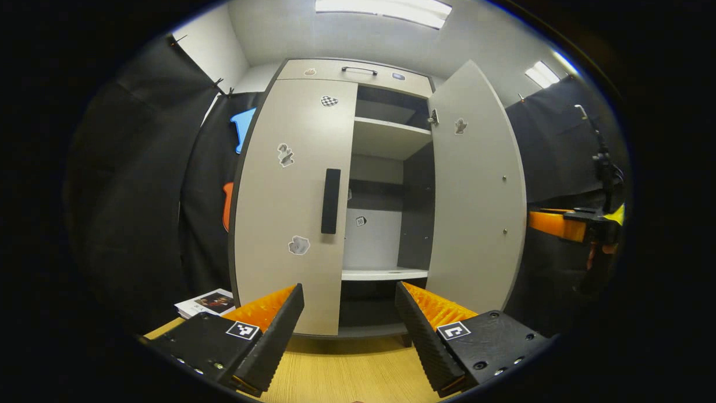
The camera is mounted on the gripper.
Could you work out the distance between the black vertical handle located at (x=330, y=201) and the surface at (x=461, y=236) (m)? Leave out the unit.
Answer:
0.278
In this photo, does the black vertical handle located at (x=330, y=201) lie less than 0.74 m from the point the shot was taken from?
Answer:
yes
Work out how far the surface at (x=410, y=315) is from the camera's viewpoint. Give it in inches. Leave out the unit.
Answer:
4.0
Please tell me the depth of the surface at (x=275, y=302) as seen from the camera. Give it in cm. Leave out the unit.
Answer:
10.2
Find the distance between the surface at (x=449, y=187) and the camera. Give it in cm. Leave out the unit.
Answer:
39.2
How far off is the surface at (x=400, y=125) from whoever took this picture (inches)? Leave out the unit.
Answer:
17.2
